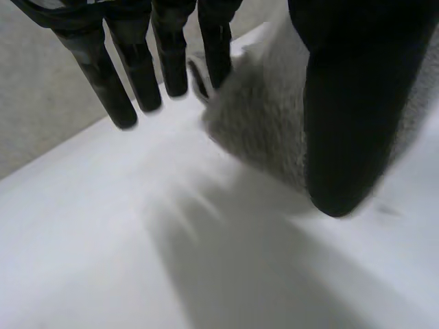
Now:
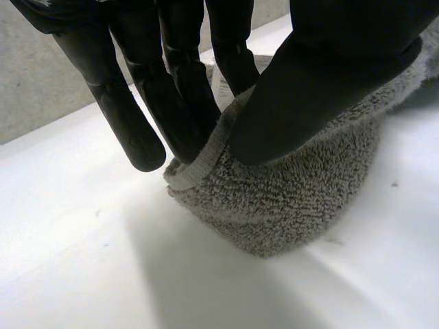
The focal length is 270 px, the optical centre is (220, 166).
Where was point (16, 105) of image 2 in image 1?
[48, 119]
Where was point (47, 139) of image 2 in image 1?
[80, 147]
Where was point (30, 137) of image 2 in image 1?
[63, 147]
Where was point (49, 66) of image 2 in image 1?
[75, 79]
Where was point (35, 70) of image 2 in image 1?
[62, 83]
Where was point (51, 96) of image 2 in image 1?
[78, 107]
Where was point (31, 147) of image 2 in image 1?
[66, 156]
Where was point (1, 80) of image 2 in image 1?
[34, 96]
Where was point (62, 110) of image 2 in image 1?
[90, 119]
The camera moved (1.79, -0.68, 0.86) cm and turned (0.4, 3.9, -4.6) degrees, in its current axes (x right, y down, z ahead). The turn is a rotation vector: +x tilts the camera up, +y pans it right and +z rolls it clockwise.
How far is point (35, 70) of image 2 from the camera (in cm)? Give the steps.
Match in image 1: (62, 83)
Lens distortion: small
Corrected for the turn = (62, 83) rotated by (-0.4, -3.9, 4.6) degrees = (44, 68)
Shift in x = 44 − 35 = 9 px, too small to triangulate
Depth by eye ≈ 59.5 cm
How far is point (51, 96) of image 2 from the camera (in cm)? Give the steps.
Match in image 1: (78, 107)
Lens distortion: small
Corrected for the turn = (78, 107) rotated by (-0.4, -3.9, 4.6) degrees = (59, 94)
Shift in x = 59 − 51 = 8 px, too small to triangulate
Depth by eye ≈ 62.6 cm
